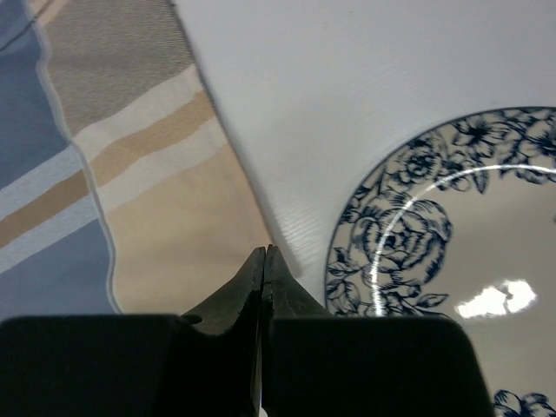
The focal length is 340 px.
From the camera, how far is the plate near (452, 261)? Tell me briefly. -> Estimated at 0.213m.
From the camera, how far is the point at (67, 32)? Tell me briefly. -> Estimated at 0.336m.
From the camera, how far is the point at (296, 229)? Tell me briefly. -> Estimated at 0.252m.
